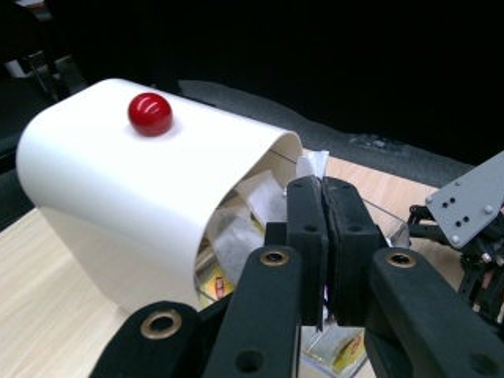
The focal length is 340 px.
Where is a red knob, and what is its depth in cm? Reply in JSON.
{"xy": [150, 114], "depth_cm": 20.1}
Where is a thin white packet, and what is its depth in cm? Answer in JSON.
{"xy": [312, 164], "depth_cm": 14.2}
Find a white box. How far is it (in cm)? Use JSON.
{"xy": [128, 205], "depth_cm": 19.2}
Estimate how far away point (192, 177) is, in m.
0.188
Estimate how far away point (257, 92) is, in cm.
173.6
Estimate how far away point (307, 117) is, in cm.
170.2
